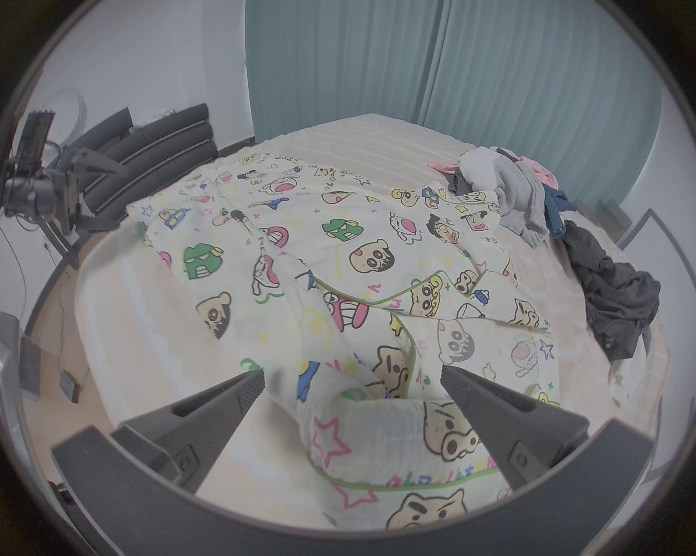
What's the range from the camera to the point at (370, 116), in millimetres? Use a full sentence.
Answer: The camera is separated from the point at (370, 116) by 849 millimetres.
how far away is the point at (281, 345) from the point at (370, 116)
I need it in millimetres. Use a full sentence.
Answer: The Euclidean distance from the point at (370, 116) to the point at (281, 345) measures 1215 millimetres.
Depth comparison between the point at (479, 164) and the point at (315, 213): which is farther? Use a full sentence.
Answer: Looking at the point at (479, 164) and the point at (315, 213), the one further back is the point at (479, 164).
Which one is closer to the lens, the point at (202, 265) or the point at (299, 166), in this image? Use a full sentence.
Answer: Between the point at (299, 166) and the point at (202, 265), the nearer to the camera turns out to be the point at (202, 265).
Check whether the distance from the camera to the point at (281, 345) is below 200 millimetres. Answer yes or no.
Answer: Yes
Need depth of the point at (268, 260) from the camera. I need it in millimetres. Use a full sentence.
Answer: The distance between the camera and the point at (268, 260) comes out to 171 millimetres.
